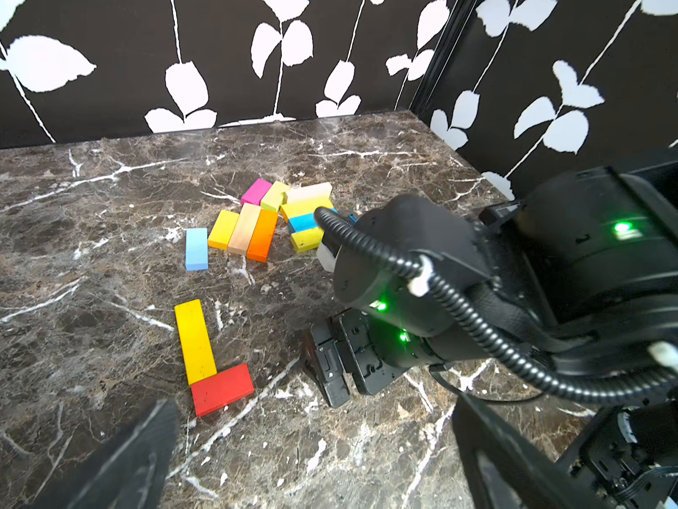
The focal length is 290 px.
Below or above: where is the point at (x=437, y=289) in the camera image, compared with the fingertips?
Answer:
above
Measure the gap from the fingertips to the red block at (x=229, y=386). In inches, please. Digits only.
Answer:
9.5
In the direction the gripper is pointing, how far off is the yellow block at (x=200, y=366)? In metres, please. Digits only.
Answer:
0.159
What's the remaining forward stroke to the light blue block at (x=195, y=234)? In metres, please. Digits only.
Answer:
0.315
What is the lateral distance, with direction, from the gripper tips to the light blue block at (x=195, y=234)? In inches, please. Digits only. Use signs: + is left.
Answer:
6.6
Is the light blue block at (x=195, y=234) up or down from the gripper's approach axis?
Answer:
down
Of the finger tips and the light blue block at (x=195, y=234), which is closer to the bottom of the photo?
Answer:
the finger tips
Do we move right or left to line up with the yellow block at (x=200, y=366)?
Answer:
left
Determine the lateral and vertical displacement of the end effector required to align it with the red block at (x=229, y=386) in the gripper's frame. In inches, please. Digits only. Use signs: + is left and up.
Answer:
[3.4, -6.8]
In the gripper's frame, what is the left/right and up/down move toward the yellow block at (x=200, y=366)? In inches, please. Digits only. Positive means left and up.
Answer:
[4.7, -6.3]
